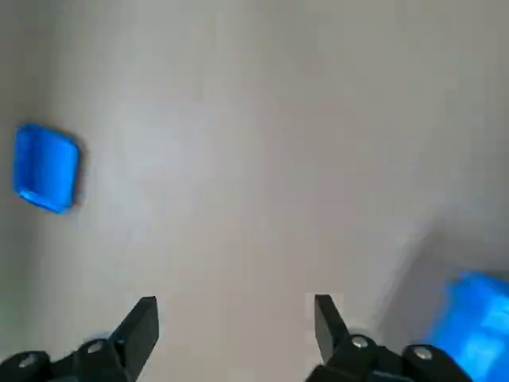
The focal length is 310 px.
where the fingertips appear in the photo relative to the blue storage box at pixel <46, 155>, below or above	Below.
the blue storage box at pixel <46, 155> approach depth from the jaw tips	25.4 centimetres.
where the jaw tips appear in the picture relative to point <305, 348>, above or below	Above.
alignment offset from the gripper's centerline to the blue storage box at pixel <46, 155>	Left by 26.6 centimetres, up by 7.4 centimetres.
